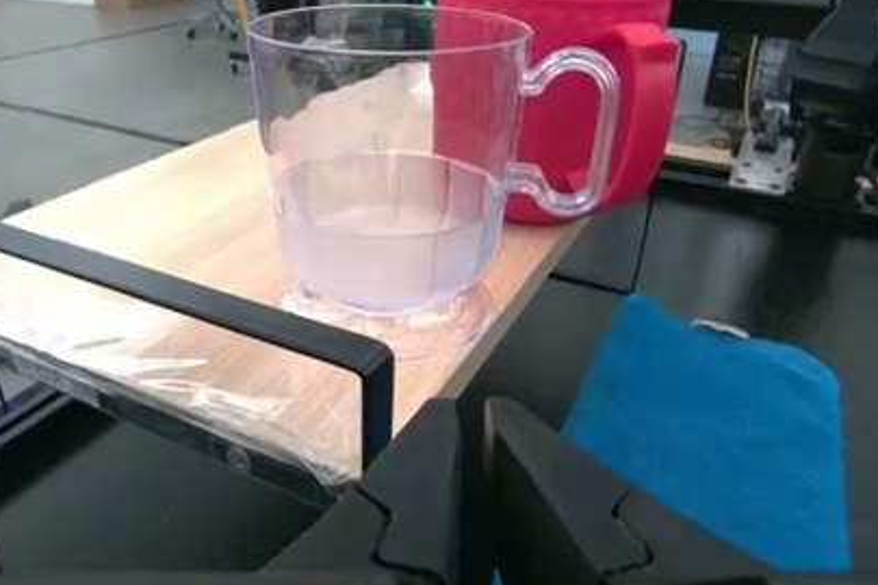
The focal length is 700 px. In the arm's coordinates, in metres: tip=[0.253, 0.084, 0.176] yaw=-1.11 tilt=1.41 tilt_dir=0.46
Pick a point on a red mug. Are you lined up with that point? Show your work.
Red mug: pixel (473, 24)
Where the gripper would land, going straight down: below the picture
Offset right in the picture ≈ 0.007 m
Offset up in the picture ≈ 0.132 m
Picture right, in the arm's axes = (cos(yaw), sin(yaw)) = (cos(-1.11), sin(-1.11)) = (0.445, -0.896)
Picture up, in the arm's axes = (-sin(yaw), cos(yaw)) = (0.896, 0.445)
Move = offset right × picture right + offset up × picture up = 0.007 × (0.445, -0.896) + 0.132 × (0.896, 0.445) = (0.121, 0.052) m
New position = tip + move = (0.253, 0.084) + (0.121, 0.052) = (0.374, 0.136) m
Distance to move = √(0.121² + 0.052²) = 0.132 m
Lined up (within 0.02 m)? 0.132 ≥ 0.02, so no
